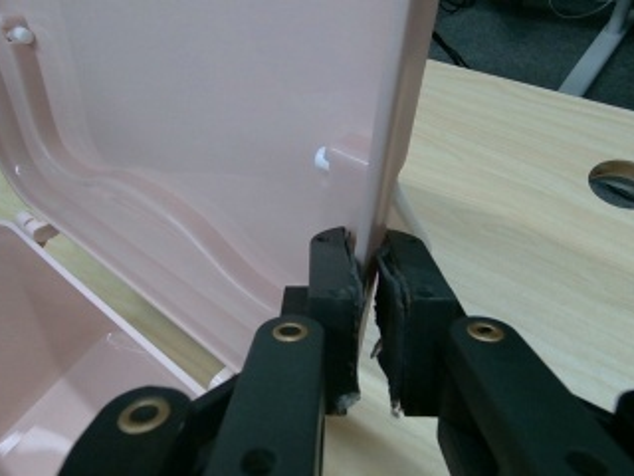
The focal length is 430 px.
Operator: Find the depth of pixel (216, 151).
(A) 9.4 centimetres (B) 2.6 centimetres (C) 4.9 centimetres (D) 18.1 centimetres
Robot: D
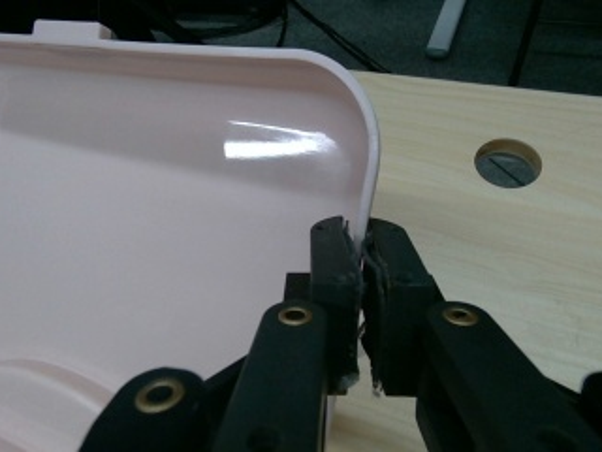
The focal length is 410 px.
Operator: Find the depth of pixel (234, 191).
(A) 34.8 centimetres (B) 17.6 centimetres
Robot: B
